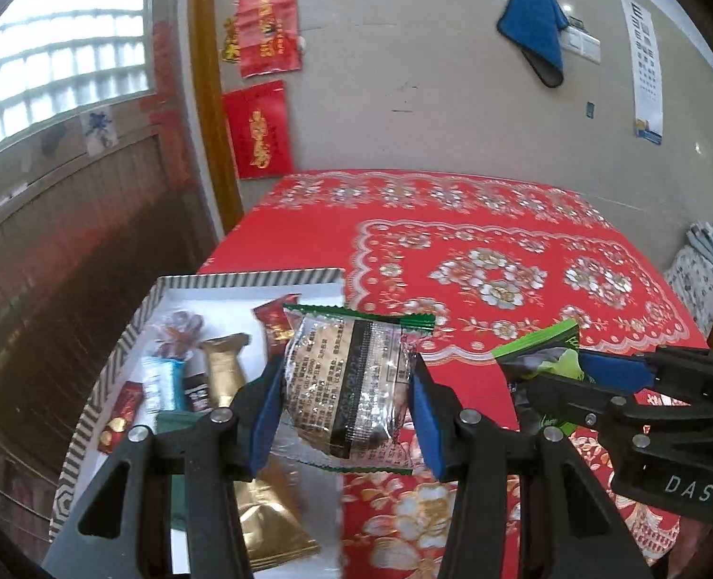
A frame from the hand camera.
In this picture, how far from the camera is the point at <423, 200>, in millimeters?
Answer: Depth: 536 millimeters.
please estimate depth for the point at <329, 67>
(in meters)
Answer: Maybe 0.553 meters.
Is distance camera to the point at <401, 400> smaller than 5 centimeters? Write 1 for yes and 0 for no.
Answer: 0
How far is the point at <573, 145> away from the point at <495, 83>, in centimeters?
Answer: About 29.9 centimeters, straight-line.
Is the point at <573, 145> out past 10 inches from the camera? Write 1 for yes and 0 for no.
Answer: 1
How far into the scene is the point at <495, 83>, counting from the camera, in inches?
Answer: I'd say 20.9 inches.
